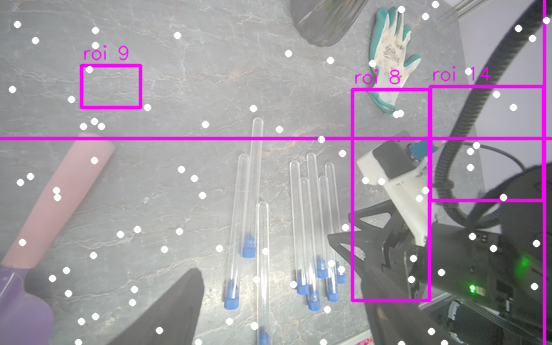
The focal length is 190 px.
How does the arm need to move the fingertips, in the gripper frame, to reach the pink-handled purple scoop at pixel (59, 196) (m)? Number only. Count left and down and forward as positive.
(0.171, -0.002, 0.064)
